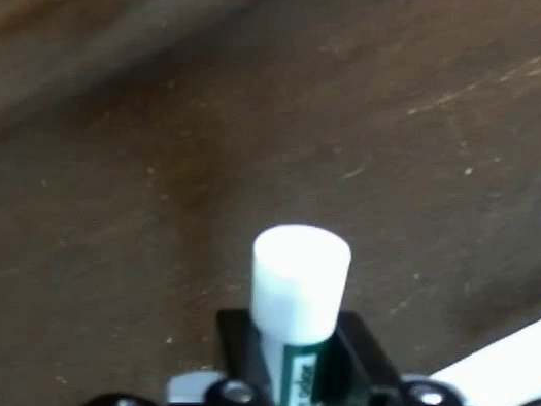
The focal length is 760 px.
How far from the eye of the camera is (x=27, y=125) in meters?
0.19

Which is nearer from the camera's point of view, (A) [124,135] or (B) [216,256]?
(A) [124,135]

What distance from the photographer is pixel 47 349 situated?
0.22 meters

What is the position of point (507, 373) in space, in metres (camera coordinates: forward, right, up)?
(0.263, 0.077, -0.057)

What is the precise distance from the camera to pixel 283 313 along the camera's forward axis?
0.507 feet

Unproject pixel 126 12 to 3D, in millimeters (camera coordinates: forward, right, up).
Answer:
(170, -32, 42)

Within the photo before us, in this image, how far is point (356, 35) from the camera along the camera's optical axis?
208 mm

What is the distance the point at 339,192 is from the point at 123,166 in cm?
6.3

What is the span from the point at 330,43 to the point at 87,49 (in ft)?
0.22

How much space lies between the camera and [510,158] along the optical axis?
235 millimetres

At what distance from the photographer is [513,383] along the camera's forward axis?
26.3 centimetres

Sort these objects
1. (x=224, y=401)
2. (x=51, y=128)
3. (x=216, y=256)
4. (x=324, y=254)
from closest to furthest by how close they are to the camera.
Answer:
(x=224, y=401) → (x=324, y=254) → (x=51, y=128) → (x=216, y=256)

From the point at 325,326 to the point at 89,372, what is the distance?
0.10m

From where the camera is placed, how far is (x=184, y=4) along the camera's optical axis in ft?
0.58

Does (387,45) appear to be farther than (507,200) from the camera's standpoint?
No

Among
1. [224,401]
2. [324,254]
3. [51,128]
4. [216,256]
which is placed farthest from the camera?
[216,256]

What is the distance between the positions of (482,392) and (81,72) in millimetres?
171

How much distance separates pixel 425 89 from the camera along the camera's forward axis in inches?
8.64

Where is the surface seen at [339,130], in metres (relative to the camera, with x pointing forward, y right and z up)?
(0.218, 0.018, 0.020)

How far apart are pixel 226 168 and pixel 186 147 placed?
0.01 metres

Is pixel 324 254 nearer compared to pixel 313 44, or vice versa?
pixel 324 254

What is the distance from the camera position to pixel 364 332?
6.23 inches

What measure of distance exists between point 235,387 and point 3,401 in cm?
13.2
